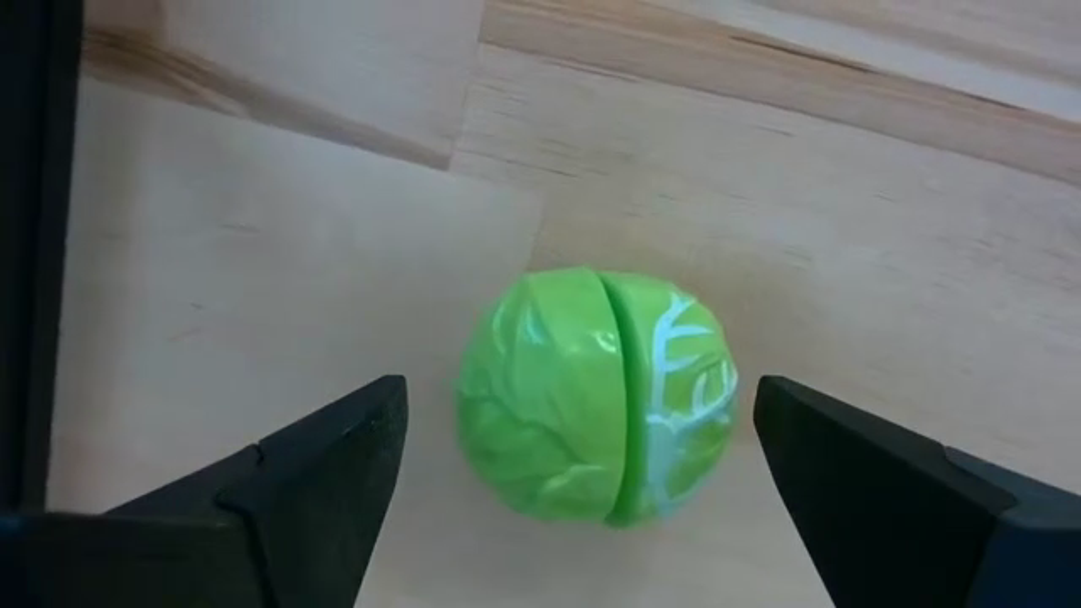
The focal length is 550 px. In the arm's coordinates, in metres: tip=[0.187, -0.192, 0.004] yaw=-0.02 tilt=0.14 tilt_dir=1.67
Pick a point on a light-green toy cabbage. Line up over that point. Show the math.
Light-green toy cabbage: at (602, 397)
Where the gripper would land: (595, 405)
Gap right in the picture ≈ 0.000 m
Gap up in the picture ≈ 0.007 m
Picture right, in the arm's axes = (cos(yaw), sin(yaw)) = (cos(-0.02), sin(-0.02)) = (1.000, -0.020)
Picture up, in the arm's axes = (-sin(yaw), cos(yaw)) = (0.020, 1.000)
Move = gap right * picture right + gap up * picture up = 0.000 * (1.000, -0.020) + 0.007 * (0.020, 1.000) = (0.000, 0.007) m
New position = tip + move = (0.187, -0.192) + (0.000, 0.007) = (0.187, -0.185) m
Distance to move = sqrt(0.000^2 + 0.007^2) = 0.007 m
Lined up before the move (within 0.02 m)? 0.007 < 0.02, so yes
